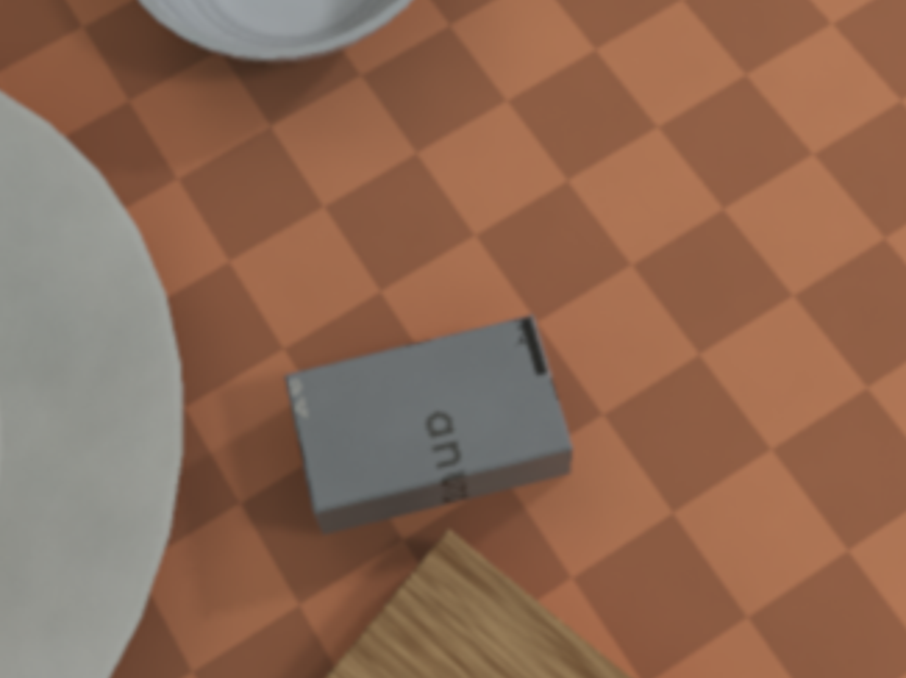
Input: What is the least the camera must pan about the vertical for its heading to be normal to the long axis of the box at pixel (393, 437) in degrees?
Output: 14°
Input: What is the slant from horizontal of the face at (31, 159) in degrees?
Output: 22°
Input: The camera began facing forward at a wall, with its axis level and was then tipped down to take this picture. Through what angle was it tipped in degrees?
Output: 69°
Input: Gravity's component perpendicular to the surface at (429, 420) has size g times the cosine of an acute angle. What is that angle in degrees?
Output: 0°
